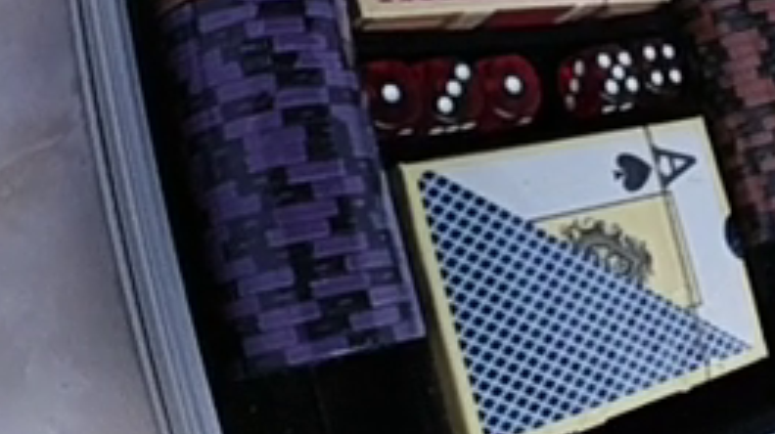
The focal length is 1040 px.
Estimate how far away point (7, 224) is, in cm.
18.7
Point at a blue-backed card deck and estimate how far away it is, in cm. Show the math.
Pixel: (588, 280)
Endpoints: (553, 144), (614, 416)
Apparent span = √((614 - 553)² + (416 - 144)²) = 279 px
Actual span ≈ 6.3 cm
Distance from the camera = focal length · actual span / apparent span = 1040 · 6.3 / 279 = 23.5 cm
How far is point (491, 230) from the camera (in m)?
0.22
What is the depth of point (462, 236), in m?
0.22
